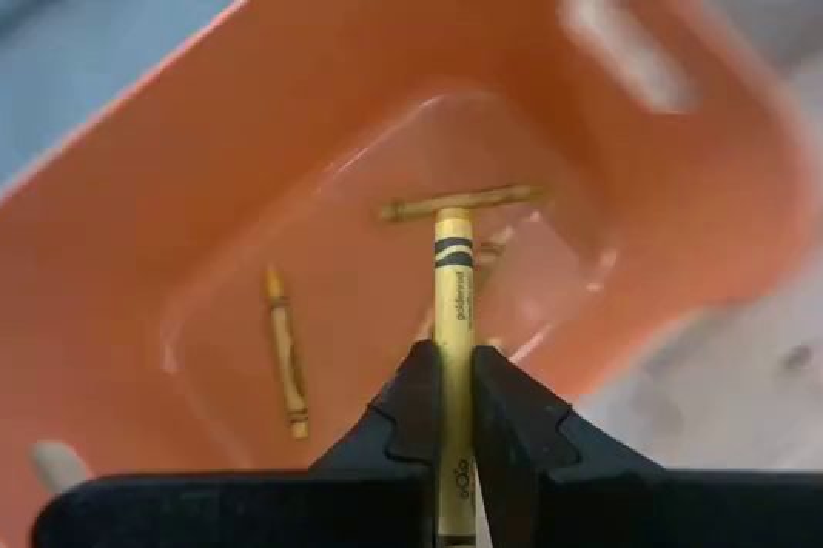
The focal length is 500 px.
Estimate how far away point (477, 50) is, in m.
0.247
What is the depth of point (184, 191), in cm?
21.9
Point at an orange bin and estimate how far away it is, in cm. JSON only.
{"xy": [333, 106], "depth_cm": 24.0}
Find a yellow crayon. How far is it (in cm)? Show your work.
Pixel: (288, 367)
Edge pixels: (271, 266), (301, 438)
Apparent size = √((301 - 271)² + (438 - 266)²) = 175 px
Actual size ≈ 9.3 cm
Depth = focal length × actual size / apparent size = 500 × 9.3 / 175 = 26.6 cm
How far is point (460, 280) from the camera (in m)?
0.108
